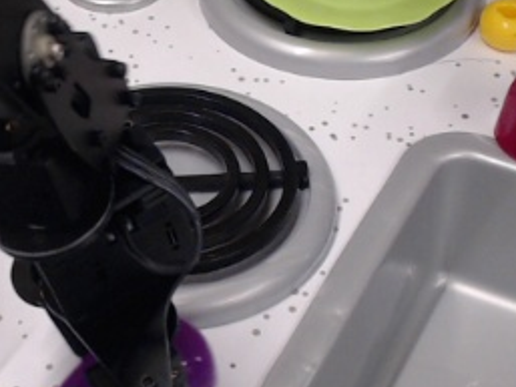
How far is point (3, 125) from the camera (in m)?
0.321
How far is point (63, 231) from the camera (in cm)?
33.9
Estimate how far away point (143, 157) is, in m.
0.352
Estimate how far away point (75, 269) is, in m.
0.356
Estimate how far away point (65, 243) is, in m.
0.337
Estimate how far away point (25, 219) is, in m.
0.341
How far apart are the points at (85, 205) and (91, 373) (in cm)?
6.7
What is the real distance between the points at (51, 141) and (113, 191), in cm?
3.8
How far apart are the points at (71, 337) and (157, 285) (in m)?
0.076
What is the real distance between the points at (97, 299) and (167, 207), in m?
0.038
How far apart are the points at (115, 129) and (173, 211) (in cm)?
3.7
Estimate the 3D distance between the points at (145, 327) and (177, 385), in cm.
3.0
